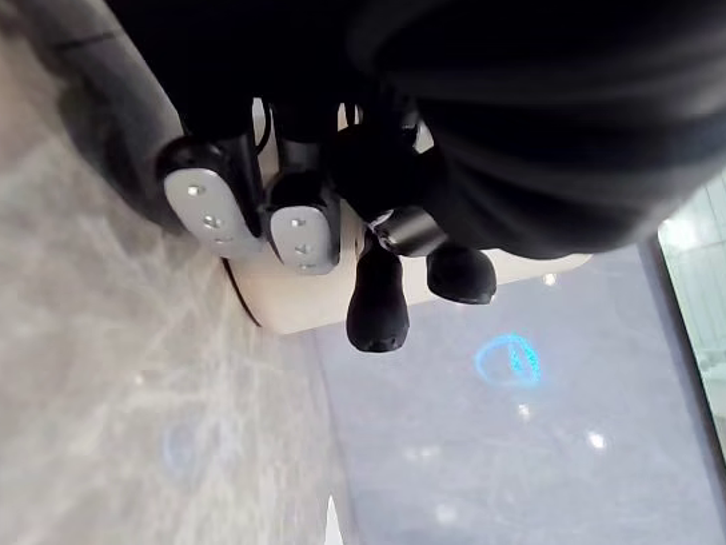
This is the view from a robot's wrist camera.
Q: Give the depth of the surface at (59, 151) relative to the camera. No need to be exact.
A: 2 in
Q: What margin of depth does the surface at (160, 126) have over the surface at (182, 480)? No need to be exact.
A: 1 in
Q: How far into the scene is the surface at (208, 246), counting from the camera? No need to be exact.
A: 4 in
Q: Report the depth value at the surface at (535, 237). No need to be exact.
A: 3 in
